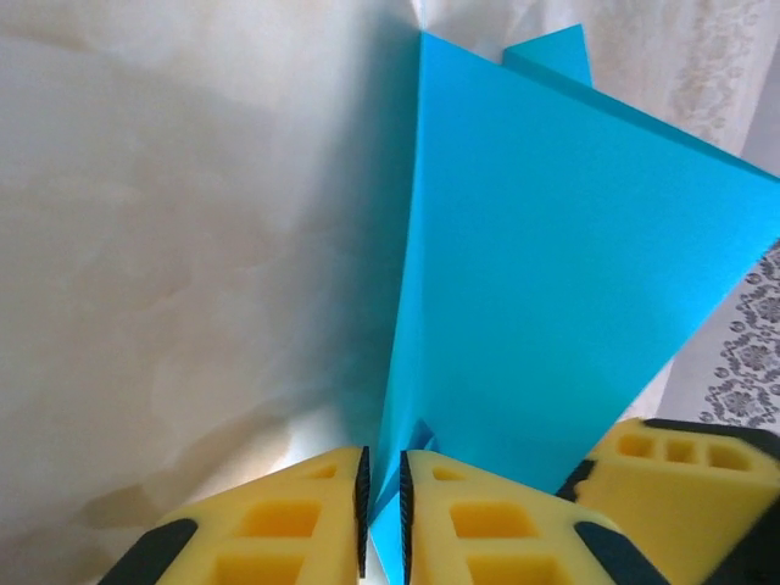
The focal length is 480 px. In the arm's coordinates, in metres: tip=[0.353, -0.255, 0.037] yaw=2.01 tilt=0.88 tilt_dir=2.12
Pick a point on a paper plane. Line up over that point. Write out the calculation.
Paper plane: at (573, 280)
Spot straight below the gripper: (309, 425)
Error right in the image: about 0.045 m
Error up in the image: about 0.032 m
Image right, in the arm's axes = (cos(yaw), sin(yaw)) = (cos(2.01), sin(2.01)) = (-0.425, 0.905)
Image up, in the arm's axes = (-sin(yaw), cos(yaw)) = (-0.905, -0.425)
Move = error right * image right + error up * image up = 0.045 * (-0.425, 0.905) + 0.032 * (-0.905, -0.425) = (-0.048, 0.027) m
Goal = tip + move = (0.353, -0.255) + (-0.048, 0.027) = (0.305, -0.228) m
Length of the move = sqrt((-0.048)^2 + 0.027^2) = 0.055 m
Already lined up (within 0.02 m)? 0.055 >= 0.02, so no
